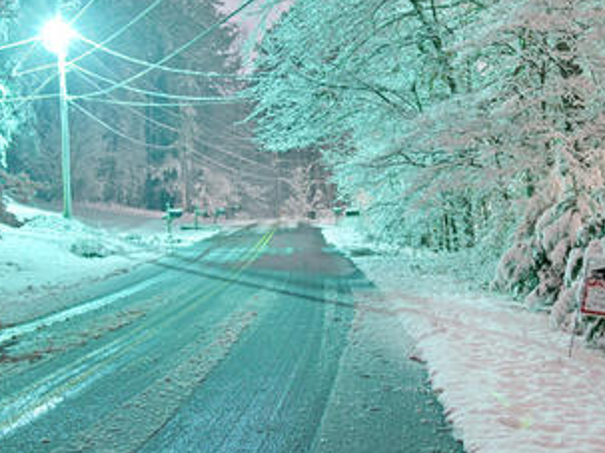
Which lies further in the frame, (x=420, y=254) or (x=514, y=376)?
(x=420, y=254)

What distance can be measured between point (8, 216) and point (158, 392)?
593 cm

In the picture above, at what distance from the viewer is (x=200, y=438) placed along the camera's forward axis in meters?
4.63

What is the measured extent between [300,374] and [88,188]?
1607 inches

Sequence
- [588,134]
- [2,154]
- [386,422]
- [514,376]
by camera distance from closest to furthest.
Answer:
[386,422] < [514,376] < [588,134] < [2,154]

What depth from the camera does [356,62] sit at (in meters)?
15.0

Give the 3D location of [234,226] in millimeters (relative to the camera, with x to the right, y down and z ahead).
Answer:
(-4433, -26, 42862)

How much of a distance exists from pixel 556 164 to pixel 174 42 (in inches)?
1727

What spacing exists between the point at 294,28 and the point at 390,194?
458 centimetres

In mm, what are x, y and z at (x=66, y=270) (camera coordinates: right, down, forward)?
(-5756, 1062, 16028)

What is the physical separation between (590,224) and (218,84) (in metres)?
52.0

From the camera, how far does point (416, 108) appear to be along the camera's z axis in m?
15.8

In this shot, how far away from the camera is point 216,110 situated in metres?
59.1

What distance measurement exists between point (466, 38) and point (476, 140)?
1.70 metres

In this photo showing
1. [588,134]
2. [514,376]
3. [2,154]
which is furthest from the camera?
[2,154]

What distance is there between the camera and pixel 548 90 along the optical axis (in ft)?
34.2

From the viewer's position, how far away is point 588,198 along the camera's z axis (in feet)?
31.0

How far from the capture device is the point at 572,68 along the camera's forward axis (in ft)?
35.8

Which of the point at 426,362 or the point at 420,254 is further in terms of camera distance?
the point at 420,254

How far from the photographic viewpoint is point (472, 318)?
9.73 m

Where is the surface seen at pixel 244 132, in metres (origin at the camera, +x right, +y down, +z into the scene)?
(-5.45, -8.79, 61.58)

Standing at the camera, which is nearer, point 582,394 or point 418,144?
point 582,394

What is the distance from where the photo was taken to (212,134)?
5867 centimetres
